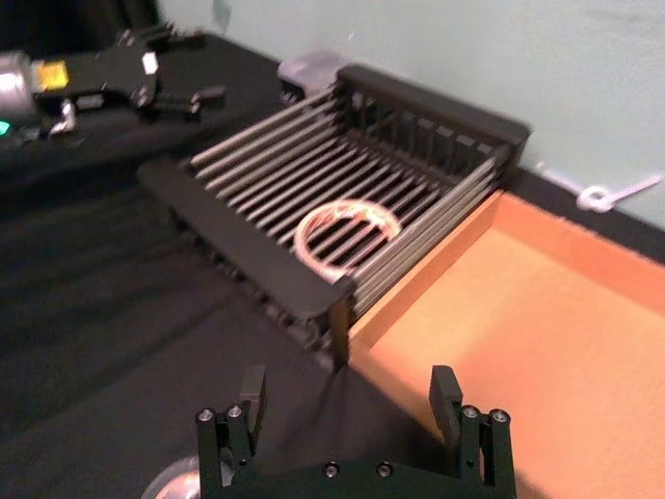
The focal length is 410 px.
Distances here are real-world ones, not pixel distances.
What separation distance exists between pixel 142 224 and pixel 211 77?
0.352 m

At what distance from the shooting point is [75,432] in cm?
27.8

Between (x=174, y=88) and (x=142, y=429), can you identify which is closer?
(x=142, y=429)

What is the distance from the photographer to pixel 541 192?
0.420 metres

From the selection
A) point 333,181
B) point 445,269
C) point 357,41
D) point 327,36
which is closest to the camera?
point 445,269

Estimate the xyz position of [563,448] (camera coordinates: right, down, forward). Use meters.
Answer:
(0.143, 0.121, 0.253)

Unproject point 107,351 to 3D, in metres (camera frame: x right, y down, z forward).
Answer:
(-0.179, 0.076, 0.319)

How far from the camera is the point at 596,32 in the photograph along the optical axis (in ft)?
1.103

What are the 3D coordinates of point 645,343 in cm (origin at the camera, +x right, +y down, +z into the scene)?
(22.9, 6.5, 29.8)

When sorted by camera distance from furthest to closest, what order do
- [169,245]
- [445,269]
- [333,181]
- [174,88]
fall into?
[174,88], [333,181], [169,245], [445,269]

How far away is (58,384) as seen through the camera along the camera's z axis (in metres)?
0.303

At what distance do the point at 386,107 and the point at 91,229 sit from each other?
0.332 m

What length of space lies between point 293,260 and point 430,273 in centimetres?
12.5

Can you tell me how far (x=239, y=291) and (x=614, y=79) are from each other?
0.367 meters

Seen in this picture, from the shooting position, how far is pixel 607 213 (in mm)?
394

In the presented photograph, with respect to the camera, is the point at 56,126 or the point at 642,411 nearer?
the point at 642,411

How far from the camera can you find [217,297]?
1.152 feet

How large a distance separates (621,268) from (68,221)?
0.523 m

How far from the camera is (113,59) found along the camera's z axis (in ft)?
1.181

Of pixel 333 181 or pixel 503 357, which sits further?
pixel 333 181

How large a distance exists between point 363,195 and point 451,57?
18.9 centimetres

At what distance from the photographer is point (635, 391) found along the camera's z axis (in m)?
0.275

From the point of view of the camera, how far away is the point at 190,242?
395 mm
